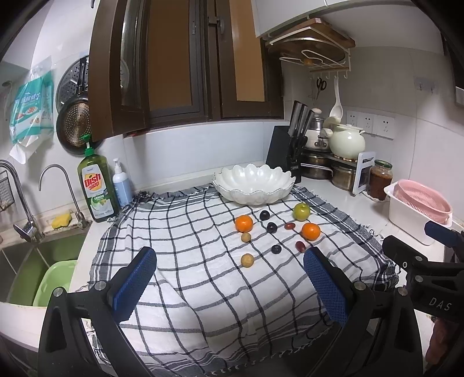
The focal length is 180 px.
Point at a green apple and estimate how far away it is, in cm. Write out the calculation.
Pixel: (302, 211)
Edge pixels: (301, 202), (301, 221)
Size in pixels = 221 - 202 = 19 px
Actual size ≈ 5.0 cm
Depth = focal length * actual size / size in pixels = 180 * 5.0 / 19 = 47.4 cm
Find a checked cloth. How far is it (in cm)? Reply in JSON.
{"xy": [206, 314], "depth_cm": 23.6}
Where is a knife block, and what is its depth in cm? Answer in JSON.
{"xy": [279, 155], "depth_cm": 67.4}
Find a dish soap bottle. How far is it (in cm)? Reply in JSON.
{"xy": [92, 169], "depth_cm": 42.8}
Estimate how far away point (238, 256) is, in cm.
35.9
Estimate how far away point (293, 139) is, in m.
0.598
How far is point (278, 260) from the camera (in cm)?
33.7
